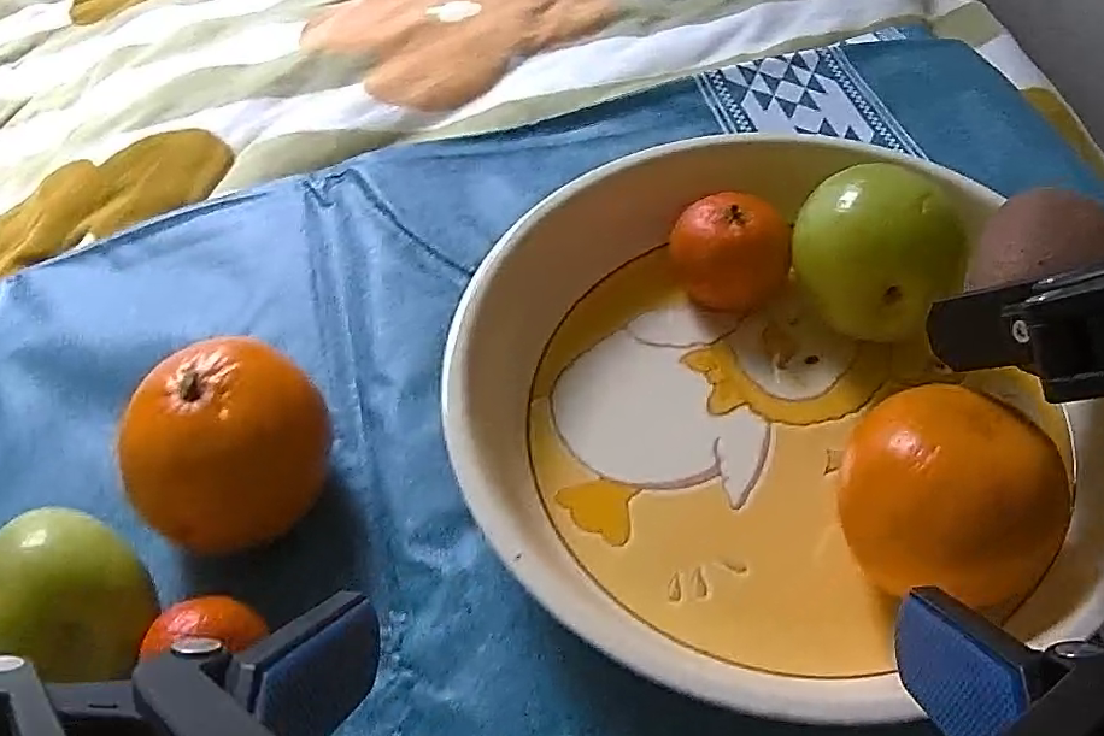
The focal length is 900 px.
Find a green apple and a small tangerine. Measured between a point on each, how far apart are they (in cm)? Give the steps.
Green apple: pixel (879, 252), depth ≈ 24.6 cm
Small tangerine: pixel (728, 252), depth ≈ 26.8 cm
Offset in the image plane ≈ 4.1 cm
Depth offset = 26.8 - 24.6 = 2.2 cm
Straight-line distance = sqrt(offset in the image plane^2 + depth offset^2) = sqrt(4.1^2 + 2.2^2) = 4.7 cm
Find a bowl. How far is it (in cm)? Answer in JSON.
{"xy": [485, 481], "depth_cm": 21.1}
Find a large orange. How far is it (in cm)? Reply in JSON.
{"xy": [955, 495], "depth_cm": 19.2}
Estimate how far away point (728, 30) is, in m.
0.76
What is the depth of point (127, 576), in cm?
19.6
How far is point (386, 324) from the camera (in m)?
0.29
